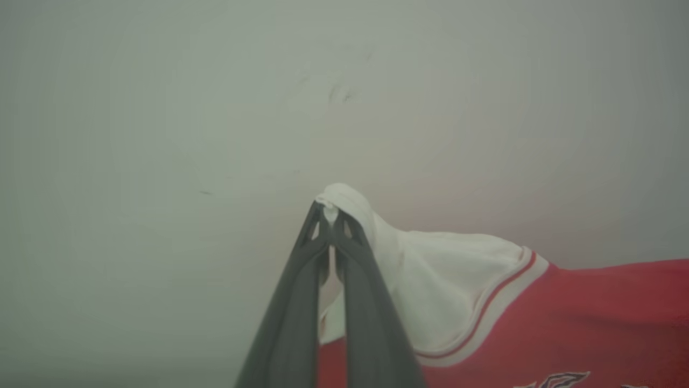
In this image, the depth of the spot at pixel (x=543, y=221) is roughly 10.8 inches.
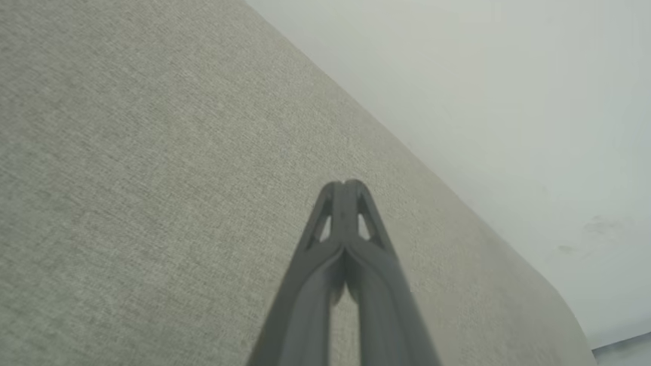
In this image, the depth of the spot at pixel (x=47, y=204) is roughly 6.5 inches.
